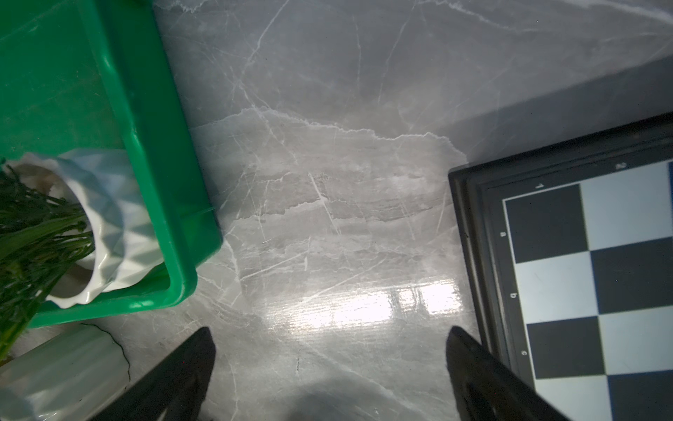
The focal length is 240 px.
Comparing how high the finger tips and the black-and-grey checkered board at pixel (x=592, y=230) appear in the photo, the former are lower.
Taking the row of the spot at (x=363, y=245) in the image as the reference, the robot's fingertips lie below it.
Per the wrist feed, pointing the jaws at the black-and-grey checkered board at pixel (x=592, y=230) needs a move up.
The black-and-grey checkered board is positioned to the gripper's right.
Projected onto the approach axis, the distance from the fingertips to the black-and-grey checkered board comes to 44 mm.
